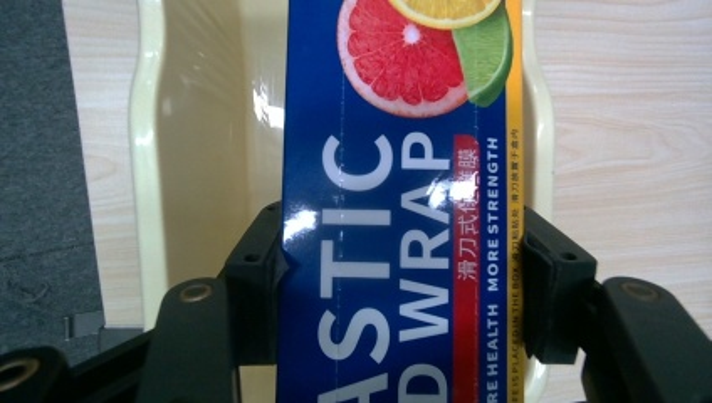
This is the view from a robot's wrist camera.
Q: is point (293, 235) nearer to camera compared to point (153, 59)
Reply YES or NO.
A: YES
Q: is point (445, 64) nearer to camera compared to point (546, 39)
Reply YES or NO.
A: YES
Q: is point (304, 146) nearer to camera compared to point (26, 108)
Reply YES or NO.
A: YES
